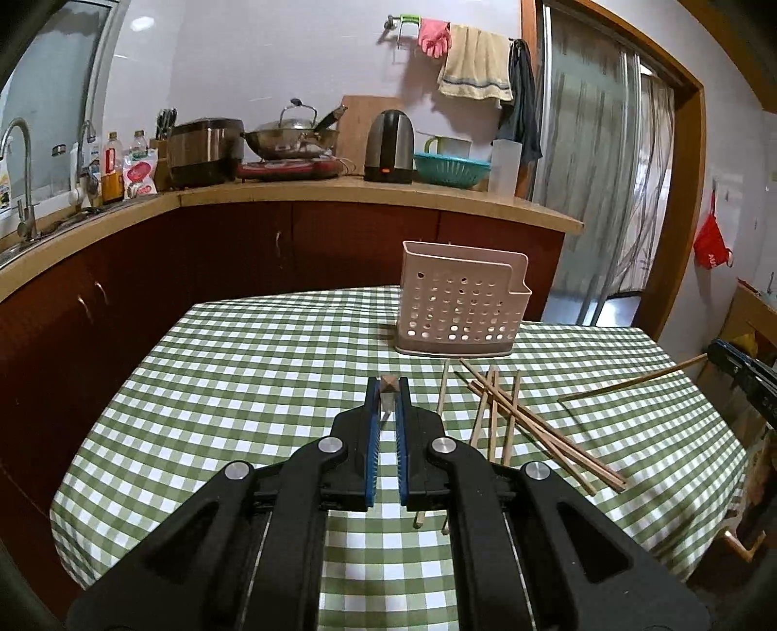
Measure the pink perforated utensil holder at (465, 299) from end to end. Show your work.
Physical span ~ 15.7 cm
Edges: (460, 356), (468, 247)
Apparent span = sqrt((468 - 460)**2 + (356 - 247)**2) = 109 px
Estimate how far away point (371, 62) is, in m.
0.916
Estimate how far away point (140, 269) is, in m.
0.544
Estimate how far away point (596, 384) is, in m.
0.376
